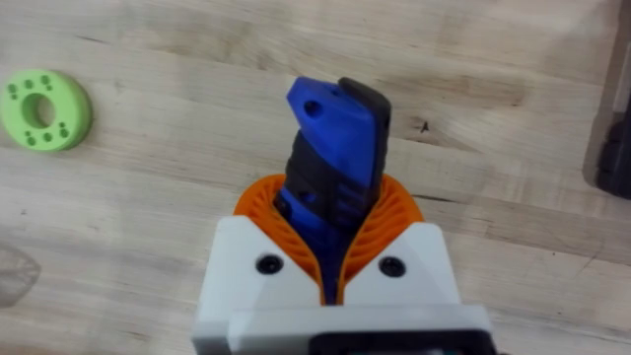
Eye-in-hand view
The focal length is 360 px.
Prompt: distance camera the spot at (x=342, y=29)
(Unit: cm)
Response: The depth is 40.4 cm.

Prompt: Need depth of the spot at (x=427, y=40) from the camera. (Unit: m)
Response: Somewhere near 0.406 m.

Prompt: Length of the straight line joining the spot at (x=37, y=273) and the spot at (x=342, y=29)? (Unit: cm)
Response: Roughly 46.6 cm.

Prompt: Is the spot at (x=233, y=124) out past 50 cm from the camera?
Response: no

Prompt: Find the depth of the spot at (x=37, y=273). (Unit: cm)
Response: About 43.7 cm from the camera.

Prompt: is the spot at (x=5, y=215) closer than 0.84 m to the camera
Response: yes

